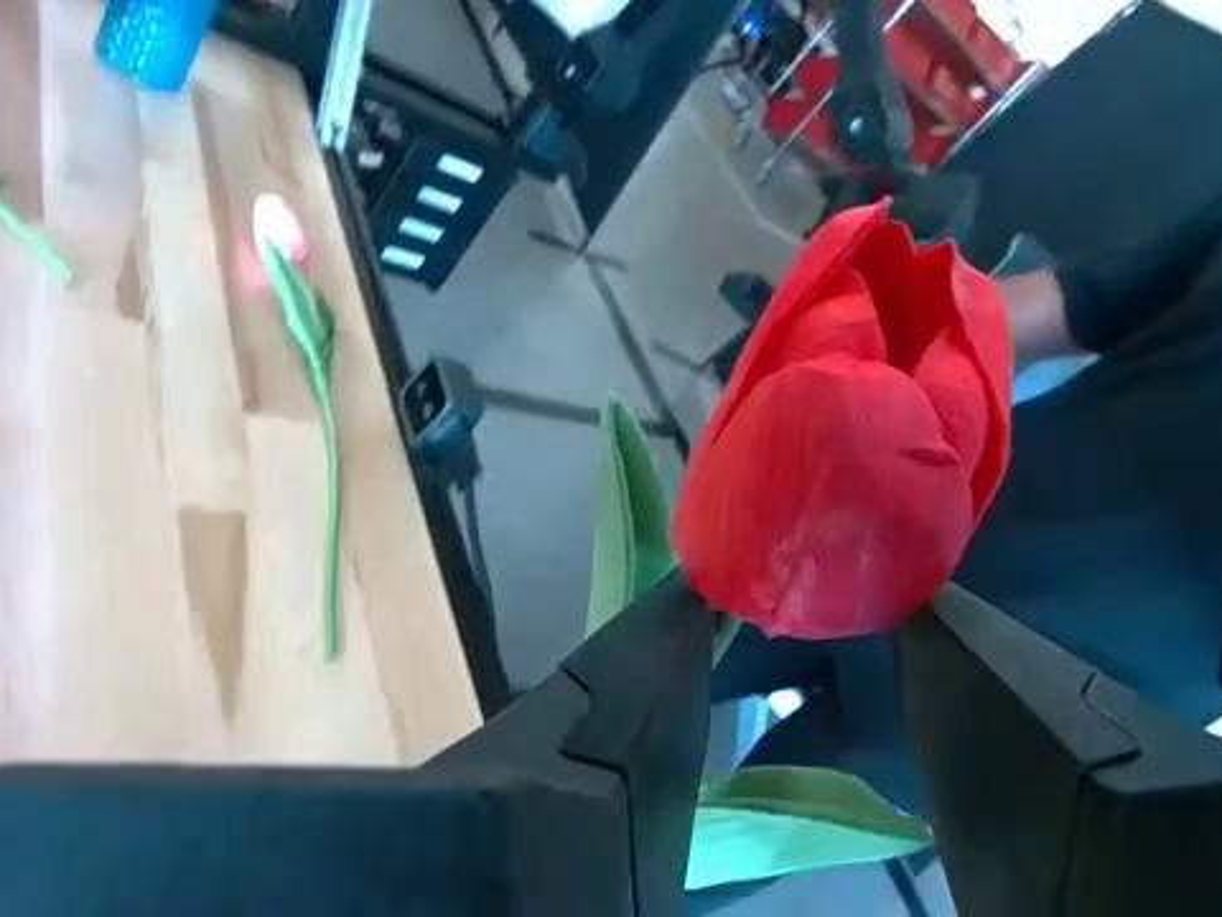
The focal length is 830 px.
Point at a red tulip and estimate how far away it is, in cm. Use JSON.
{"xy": [846, 469], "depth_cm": 8.8}
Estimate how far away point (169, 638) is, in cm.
36.4
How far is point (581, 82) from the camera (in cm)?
86.6
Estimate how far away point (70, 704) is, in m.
0.32
